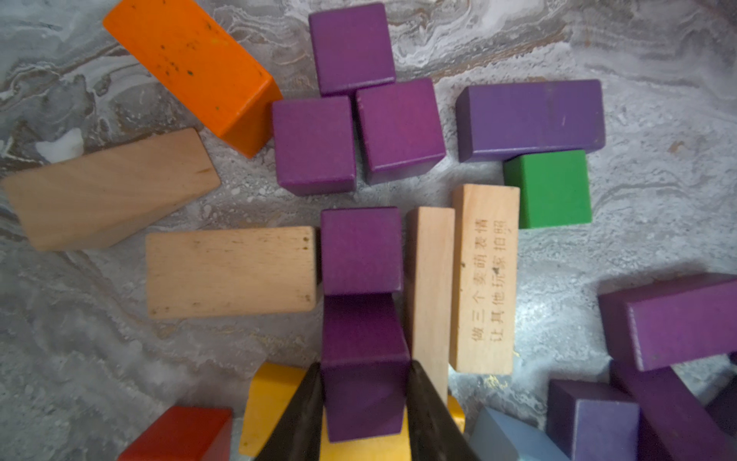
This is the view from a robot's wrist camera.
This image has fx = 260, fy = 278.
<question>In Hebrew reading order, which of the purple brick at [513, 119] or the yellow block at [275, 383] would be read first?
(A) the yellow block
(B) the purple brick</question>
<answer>B</answer>
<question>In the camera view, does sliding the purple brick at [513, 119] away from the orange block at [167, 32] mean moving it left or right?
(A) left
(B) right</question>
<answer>B</answer>
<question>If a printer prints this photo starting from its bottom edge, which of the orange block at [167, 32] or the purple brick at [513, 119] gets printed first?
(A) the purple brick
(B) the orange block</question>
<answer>A</answer>
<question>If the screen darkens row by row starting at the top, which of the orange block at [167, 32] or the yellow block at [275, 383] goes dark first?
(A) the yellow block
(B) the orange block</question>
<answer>B</answer>
